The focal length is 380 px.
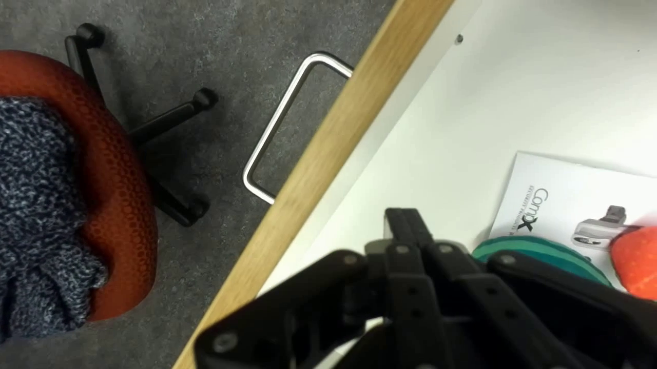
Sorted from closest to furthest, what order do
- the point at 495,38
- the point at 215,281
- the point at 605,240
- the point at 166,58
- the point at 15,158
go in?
1. the point at 495,38
2. the point at 605,240
3. the point at 15,158
4. the point at 166,58
5. the point at 215,281

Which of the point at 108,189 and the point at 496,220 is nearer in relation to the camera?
the point at 496,220

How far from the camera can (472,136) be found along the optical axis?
252 mm

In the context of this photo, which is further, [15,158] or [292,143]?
[292,143]

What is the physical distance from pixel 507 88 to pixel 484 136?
0.03 m

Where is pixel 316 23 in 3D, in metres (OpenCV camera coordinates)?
(-0.034, -0.406, 0.948)

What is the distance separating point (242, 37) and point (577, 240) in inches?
36.89

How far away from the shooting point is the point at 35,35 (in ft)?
3.54

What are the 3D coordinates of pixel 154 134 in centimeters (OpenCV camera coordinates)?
(-48.3, -13.9, 103.6)

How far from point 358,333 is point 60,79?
2.202 ft

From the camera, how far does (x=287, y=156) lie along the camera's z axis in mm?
1088

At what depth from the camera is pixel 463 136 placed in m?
0.25

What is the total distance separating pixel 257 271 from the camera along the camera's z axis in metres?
0.19

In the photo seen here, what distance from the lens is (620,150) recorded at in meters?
0.24

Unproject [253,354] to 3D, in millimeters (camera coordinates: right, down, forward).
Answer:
(-17, 39, 86)

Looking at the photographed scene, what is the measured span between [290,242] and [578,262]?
186 mm

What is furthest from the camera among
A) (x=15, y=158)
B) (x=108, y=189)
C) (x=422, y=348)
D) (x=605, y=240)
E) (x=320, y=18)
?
(x=320, y=18)

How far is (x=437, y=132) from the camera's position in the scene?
0.26 m

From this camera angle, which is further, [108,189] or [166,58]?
[166,58]

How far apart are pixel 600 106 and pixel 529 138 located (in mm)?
42

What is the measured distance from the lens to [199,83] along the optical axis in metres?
1.06

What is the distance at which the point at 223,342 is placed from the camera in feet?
0.28

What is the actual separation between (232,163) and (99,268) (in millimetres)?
510
